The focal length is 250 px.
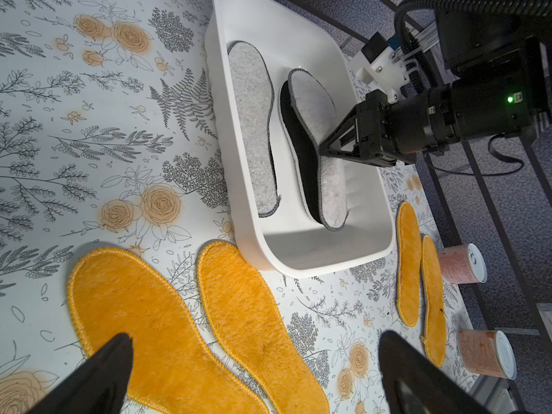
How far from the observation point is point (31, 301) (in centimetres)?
17.4

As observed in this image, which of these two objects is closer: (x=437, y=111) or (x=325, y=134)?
(x=437, y=111)

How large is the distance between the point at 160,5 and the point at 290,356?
0.446 meters

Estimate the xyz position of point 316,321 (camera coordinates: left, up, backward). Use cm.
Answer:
(-5.1, -14.0, -34.2)

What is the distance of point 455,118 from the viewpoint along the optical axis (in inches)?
9.74

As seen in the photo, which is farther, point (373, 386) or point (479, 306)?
point (479, 306)

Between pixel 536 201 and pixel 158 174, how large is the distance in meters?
0.744

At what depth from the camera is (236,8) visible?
0.327m

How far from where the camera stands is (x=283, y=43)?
404mm

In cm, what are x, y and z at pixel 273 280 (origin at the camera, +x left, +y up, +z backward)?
(0.4, -8.6, -31.9)

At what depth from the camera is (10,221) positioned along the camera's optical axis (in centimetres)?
17.7

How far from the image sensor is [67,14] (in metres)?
0.240

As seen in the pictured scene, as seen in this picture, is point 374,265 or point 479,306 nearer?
point 374,265

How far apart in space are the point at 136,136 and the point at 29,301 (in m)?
0.163

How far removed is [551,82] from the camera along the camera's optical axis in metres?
0.220

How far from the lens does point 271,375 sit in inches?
10.80

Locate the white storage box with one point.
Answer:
(298, 256)

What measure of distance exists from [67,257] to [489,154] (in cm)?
81.1
